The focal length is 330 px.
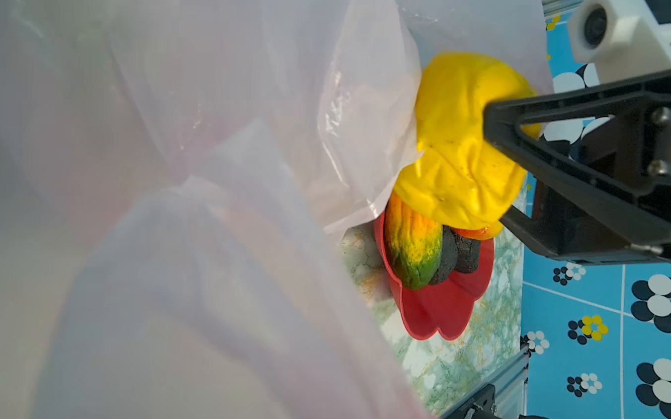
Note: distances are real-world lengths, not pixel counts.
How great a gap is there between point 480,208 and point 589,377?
0.748m

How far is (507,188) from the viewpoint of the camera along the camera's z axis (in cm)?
15.5

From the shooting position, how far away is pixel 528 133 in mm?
142

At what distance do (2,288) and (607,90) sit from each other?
0.271 meters

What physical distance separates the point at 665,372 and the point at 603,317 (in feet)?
0.405

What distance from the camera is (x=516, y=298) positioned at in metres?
0.673

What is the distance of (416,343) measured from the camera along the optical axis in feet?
1.328

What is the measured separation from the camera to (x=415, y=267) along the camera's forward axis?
0.934 feet

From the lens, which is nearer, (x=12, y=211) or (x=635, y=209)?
(x=635, y=209)

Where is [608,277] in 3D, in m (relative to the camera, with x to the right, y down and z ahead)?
(0.567, 0.134, 0.635)

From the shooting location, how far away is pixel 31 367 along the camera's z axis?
0.172m

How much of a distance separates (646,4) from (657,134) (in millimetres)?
95

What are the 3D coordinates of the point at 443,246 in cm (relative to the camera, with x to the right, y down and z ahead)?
(11.1, 3.4, 32.6)

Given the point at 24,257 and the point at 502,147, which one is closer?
the point at 502,147

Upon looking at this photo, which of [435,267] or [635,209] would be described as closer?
[635,209]

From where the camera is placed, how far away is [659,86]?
0.113m

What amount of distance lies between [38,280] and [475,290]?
1.330 ft

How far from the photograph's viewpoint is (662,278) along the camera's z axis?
1.873 ft

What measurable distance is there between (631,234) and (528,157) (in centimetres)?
4.6

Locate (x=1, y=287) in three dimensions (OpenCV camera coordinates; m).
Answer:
(-0.144, 0.032, 0.164)

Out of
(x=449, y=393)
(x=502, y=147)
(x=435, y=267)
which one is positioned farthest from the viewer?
(x=449, y=393)

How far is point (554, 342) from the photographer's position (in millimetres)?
698

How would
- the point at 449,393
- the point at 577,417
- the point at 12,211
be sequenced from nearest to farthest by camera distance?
the point at 12,211
the point at 449,393
the point at 577,417
